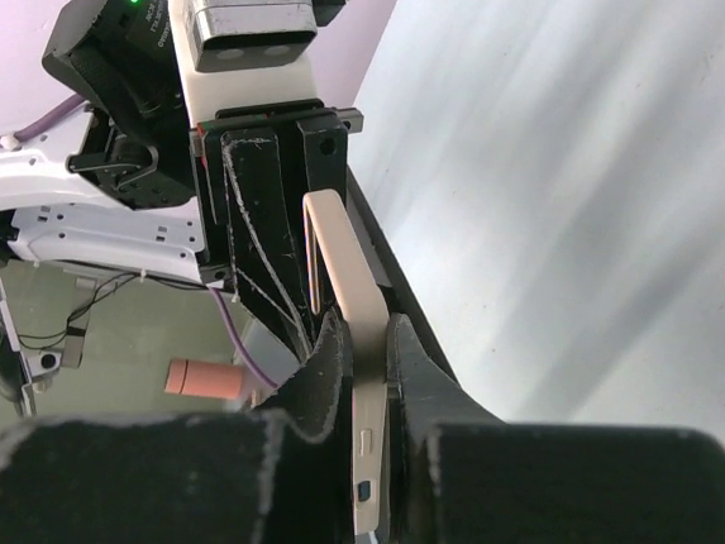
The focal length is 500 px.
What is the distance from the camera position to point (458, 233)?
42.0 cm

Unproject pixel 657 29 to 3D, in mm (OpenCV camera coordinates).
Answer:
(173, -142, 279)

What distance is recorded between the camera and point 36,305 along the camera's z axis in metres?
0.857

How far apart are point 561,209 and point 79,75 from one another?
28.4cm

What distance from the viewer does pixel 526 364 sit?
0.318 metres

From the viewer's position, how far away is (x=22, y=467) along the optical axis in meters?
0.033

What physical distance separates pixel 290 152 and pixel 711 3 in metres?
0.236

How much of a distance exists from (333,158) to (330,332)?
0.387ft

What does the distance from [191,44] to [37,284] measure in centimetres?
82.0

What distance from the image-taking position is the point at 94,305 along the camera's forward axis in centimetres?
89.2

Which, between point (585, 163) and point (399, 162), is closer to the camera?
point (585, 163)

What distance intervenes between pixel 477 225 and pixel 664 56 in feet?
0.563

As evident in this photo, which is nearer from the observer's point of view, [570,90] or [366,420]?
[366,420]

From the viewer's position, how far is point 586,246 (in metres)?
0.293

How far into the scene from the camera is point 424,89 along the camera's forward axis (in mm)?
539

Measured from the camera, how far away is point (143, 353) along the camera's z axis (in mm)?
975

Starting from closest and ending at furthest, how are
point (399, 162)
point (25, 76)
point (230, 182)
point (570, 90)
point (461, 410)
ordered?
point (461, 410), point (230, 182), point (570, 90), point (399, 162), point (25, 76)

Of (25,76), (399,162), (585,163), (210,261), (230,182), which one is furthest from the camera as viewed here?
(25,76)

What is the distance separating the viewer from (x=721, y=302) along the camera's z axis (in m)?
0.217

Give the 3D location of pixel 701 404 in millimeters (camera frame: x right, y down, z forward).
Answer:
(152, 59, 216)

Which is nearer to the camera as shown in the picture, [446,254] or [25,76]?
[446,254]

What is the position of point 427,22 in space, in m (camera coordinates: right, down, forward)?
(0.076, -0.293, 0.570)

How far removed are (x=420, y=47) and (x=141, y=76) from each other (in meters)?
0.403
